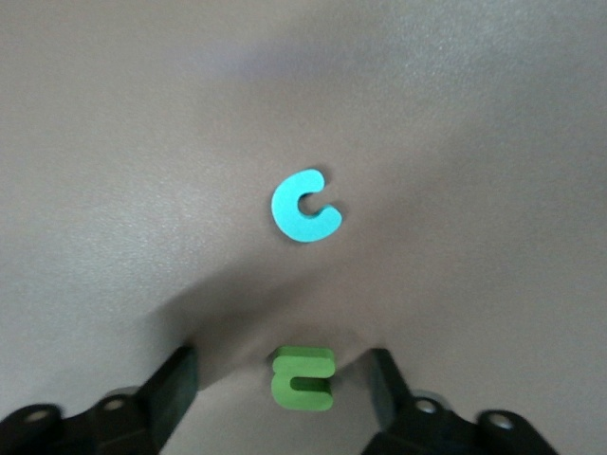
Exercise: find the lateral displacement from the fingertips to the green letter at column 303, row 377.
Right by 0.4 in.
